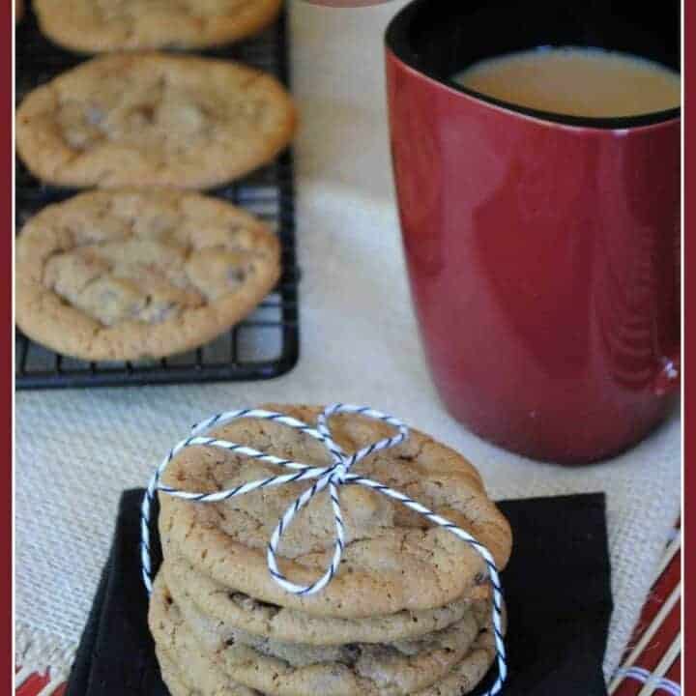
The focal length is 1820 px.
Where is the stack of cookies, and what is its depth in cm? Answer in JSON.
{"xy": [369, 596], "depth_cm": 36.6}
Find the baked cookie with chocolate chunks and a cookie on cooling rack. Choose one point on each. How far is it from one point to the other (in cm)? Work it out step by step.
Baked cookie with chocolate chunks: at (371, 519), depth ~ 38.4 cm
Cookie on cooling rack: at (154, 123), depth ~ 57.7 cm
Difference across the image ~ 12.7 cm
Depth difference = 57.7 - 38.4 = 19.3 cm
Total distance = sqrt(difference across the image**2 + depth difference**2) = sqrt(12.7**2 + 19.3**2) = 23.1 cm
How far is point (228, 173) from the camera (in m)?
0.551
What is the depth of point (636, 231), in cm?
42.8
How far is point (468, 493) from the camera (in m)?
0.399
